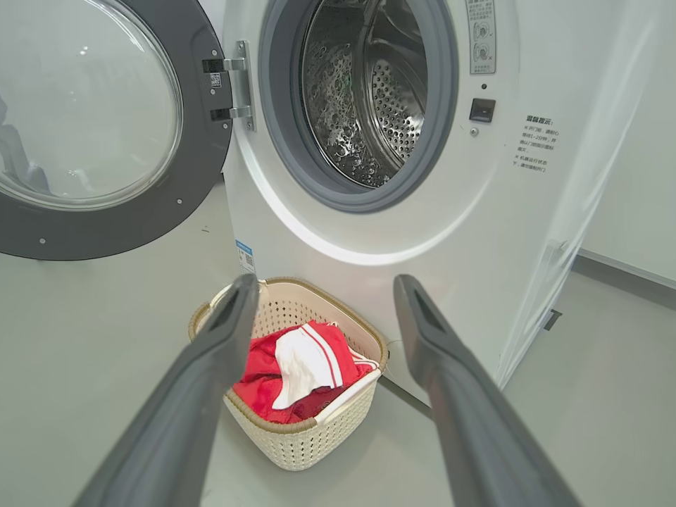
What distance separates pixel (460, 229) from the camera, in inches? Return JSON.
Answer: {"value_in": 15.5}
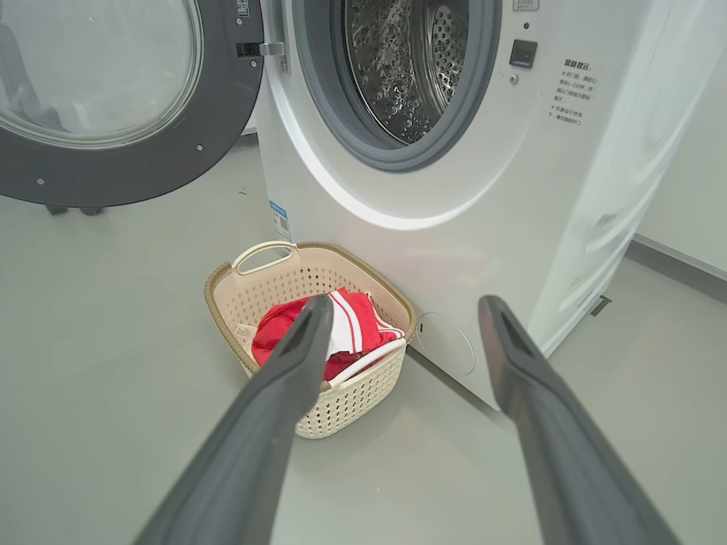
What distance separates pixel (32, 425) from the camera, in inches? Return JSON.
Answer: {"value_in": 19.8}
